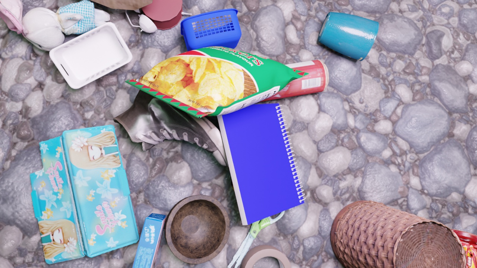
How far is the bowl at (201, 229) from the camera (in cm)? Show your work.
Edges: (198, 194), (198, 263)
True size: about 12.9 cm
Size in the image = 263 - 194 = 69 px
Focal length: about 340 px
Depth = focal length * true size / size in the image = 340 * 12.9 / 69 = 63.6 cm
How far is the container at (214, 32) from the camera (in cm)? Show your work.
Edges: (180, 30), (241, 30)
True size: about 12.0 cm
Size in the image = 241 - 180 = 61 px
Depth = focal length * true size / size in the image = 340 * 12.0 / 61 = 66.9 cm
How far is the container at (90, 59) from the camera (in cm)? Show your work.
Edges: (59, 72), (123, 39)
True size: about 13.8 cm
Size in the image = sqrt((123 - 59)^2 + (72 - 39)^2) = 72 px
Depth = focal length * true size / size in the image = 340 * 13.8 / 72 = 65.2 cm
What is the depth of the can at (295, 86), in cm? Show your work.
Edges: (263, 100), (323, 90)
True size: about 12.5 cm
Size in the image = sqrt((323 - 263)^2 + (100 - 90)^2) = 61 px
Depth = focal length * true size / size in the image = 340 * 12.5 / 61 = 69.7 cm
